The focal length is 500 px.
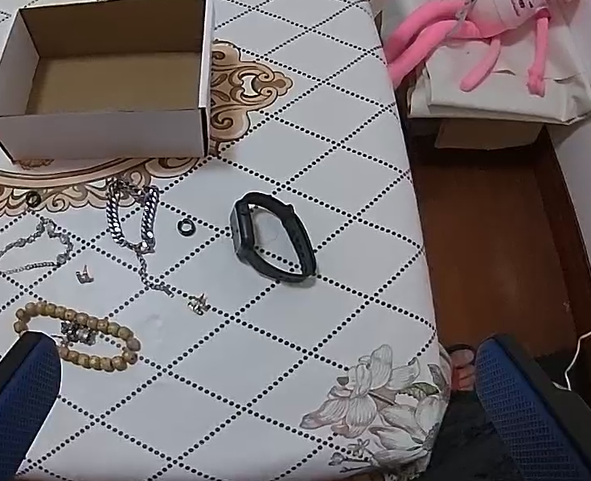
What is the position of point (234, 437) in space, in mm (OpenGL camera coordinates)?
(-42, -141, -333)

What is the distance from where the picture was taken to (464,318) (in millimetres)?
847

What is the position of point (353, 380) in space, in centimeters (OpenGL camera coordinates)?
(4.3, -10.4, -35.7)

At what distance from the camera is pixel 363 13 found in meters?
0.480

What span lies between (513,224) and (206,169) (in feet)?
2.385

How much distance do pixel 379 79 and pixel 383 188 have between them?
4.57 inches

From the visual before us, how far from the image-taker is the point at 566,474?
0.236 ft

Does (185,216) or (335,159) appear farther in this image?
(335,159)

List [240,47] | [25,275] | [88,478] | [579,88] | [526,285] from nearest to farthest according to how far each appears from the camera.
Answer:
[88,478], [25,275], [240,47], [579,88], [526,285]

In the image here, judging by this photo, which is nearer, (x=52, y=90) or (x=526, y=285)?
(x=52, y=90)

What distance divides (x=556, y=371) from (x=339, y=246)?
0.684m

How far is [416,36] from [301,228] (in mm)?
576

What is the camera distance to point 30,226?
0.363 m

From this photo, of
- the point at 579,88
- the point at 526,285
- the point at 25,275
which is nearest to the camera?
the point at 25,275

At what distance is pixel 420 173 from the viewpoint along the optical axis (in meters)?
0.933

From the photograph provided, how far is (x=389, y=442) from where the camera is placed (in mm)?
344

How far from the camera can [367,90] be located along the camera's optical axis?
0.444 metres

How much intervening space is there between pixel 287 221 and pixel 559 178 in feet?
2.428

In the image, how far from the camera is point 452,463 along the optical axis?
326mm

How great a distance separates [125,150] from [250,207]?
4.62 inches

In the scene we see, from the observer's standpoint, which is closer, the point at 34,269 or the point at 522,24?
the point at 34,269

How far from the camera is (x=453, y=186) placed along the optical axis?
3.060ft

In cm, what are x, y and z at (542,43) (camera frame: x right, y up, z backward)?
(44.9, 34.2, -76.1)
